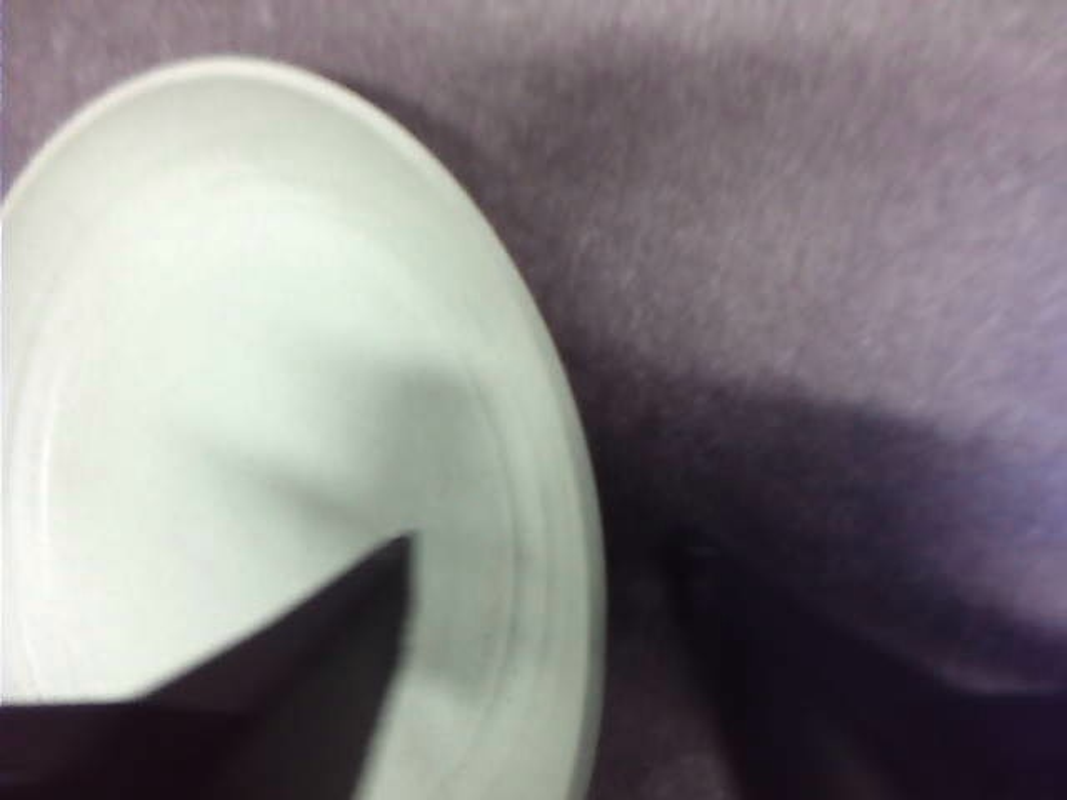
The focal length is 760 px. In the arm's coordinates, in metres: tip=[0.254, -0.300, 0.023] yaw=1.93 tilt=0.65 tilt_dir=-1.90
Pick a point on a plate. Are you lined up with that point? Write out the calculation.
Plate: at (279, 354)
Spot straight below the gripper: (556, 551)
Error right in the picture ≈ -0.072 m
Error up in the picture ≈ 0.039 m
Picture right, in the arm's axes = (cos(yaw), sin(yaw)) = (cos(1.93), sin(1.93)) = (-0.352, 0.936)
Picture up, in the arm's axes = (-sin(yaw), cos(yaw)) = (-0.936, -0.352)
Move = error right × picture right + error up × picture up = -0.072 × (-0.352, 0.936) + 0.039 × (-0.936, -0.352) = (-0.011, -0.081) m
New position = tip + move = (0.254, -0.300) + (-0.011, -0.081) = (0.243, -0.381) m
Length of the move = √((-0.011)² + (-0.081)²) = 0.082 m
Lined up (within 0.02 m)? 0.082 ≥ 0.02, so no
